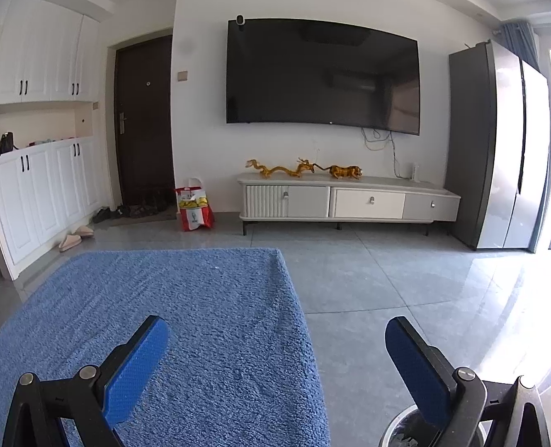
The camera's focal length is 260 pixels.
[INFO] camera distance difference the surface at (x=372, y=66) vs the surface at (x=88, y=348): 4.5 feet
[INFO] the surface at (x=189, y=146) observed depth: 6.4 feet
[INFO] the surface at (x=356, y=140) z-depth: 6.3 feet
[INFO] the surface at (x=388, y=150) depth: 6.4 feet
